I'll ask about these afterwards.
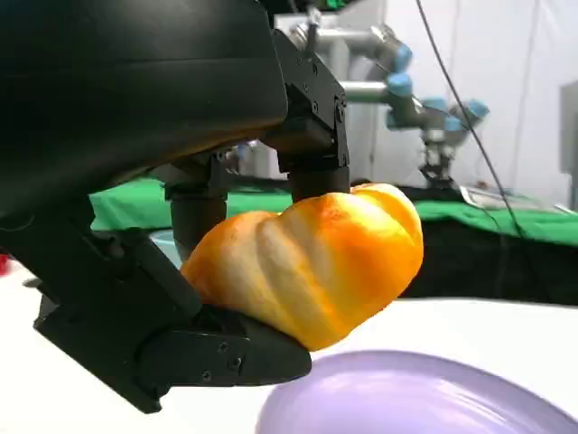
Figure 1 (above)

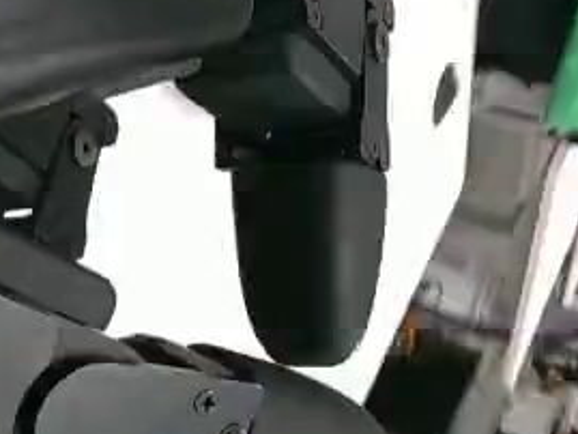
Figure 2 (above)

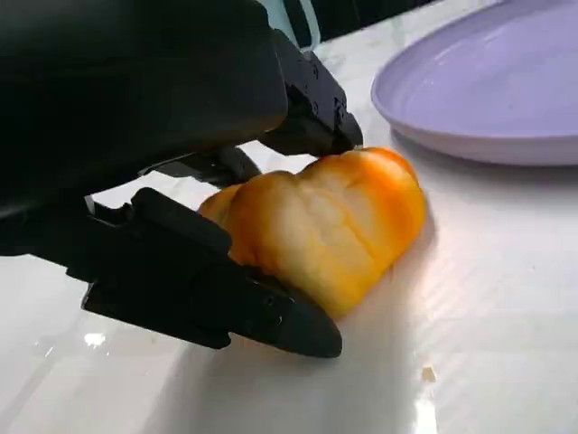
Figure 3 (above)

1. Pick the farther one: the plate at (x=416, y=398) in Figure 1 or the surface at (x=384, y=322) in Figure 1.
the surface at (x=384, y=322) in Figure 1
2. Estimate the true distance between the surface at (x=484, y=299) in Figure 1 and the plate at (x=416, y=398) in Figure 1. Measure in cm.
roughly 54 centimeters
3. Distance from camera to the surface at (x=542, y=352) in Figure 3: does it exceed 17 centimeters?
no
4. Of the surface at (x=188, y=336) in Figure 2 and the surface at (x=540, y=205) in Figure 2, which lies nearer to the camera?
the surface at (x=188, y=336) in Figure 2
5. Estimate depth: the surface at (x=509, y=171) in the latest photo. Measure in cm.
roughly 15 centimeters
